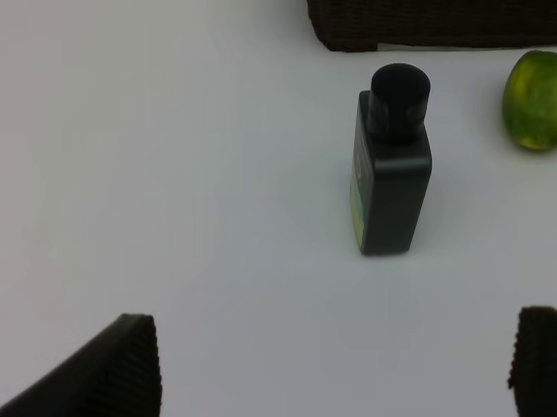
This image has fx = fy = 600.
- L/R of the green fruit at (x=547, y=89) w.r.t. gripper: right
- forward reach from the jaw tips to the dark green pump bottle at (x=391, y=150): 21.4 centimeters
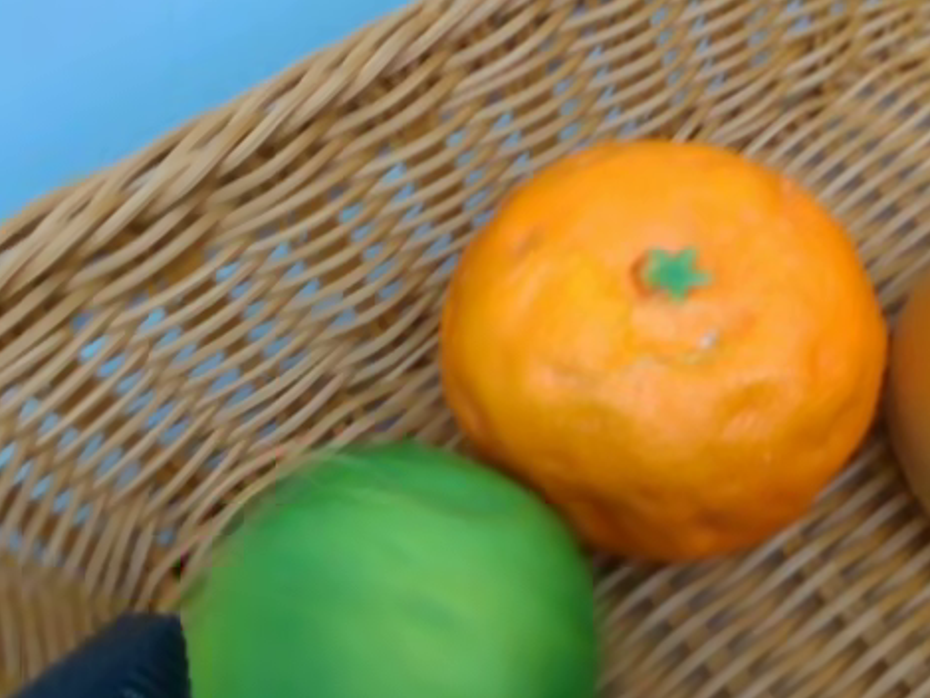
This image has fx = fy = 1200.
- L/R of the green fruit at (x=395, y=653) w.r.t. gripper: left
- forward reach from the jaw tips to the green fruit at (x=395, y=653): 2.5 centimeters
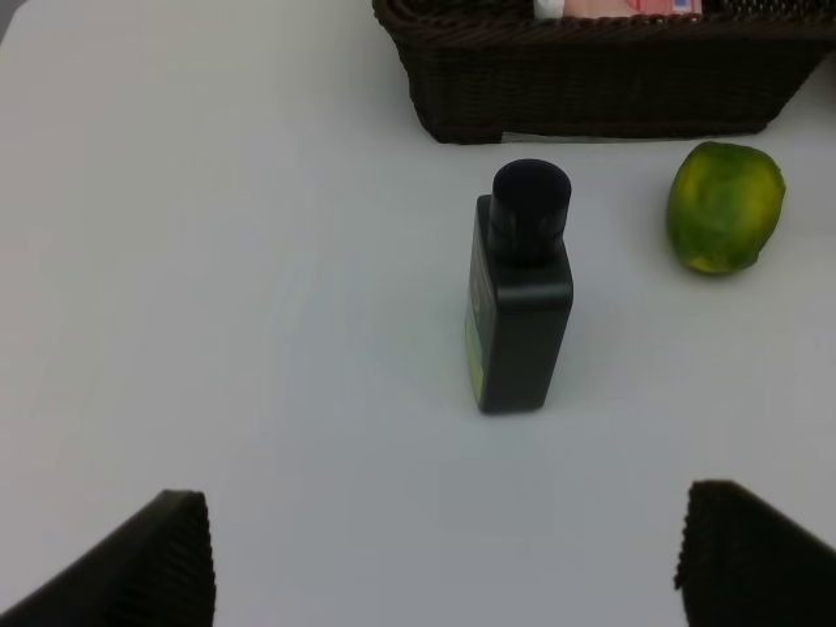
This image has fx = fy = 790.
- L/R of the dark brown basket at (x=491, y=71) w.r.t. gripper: right
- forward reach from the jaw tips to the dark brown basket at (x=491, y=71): 38.7 centimeters
